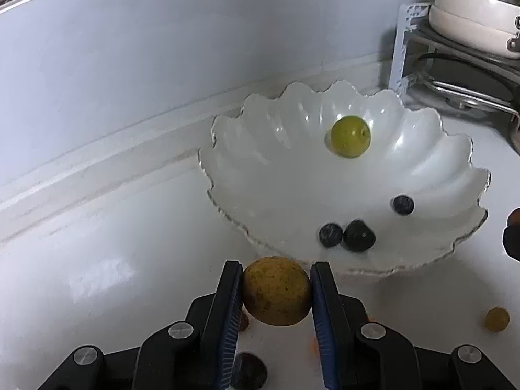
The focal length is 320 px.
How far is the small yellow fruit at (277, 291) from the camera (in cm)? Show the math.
Physical size ≈ 2.4 cm
Opposite edges: (277, 256), (277, 325)
Size in pixels = 325 − 256 = 69 px
Distance from the camera = focal length × physical size / size in pixels = 320 × 2.4 / 69 = 11.1 cm
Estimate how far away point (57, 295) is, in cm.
24.8
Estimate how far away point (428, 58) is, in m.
0.554
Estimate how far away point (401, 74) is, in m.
0.488
